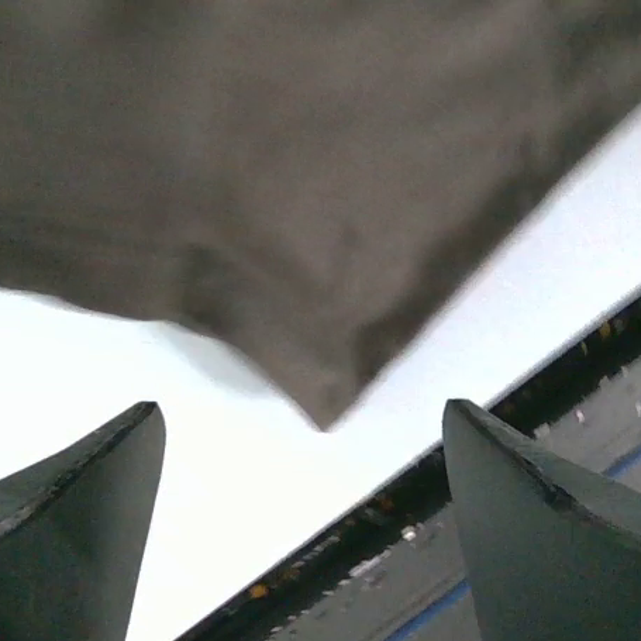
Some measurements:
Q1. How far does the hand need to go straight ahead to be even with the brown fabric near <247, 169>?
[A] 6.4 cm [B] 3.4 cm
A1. A

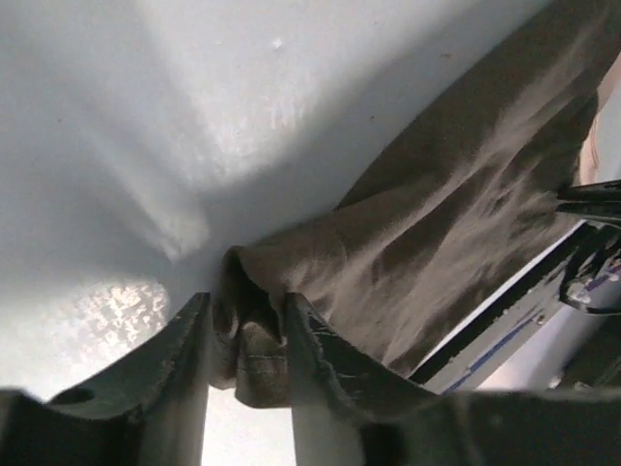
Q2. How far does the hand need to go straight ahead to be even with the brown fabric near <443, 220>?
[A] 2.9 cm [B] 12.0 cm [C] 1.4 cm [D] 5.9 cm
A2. D

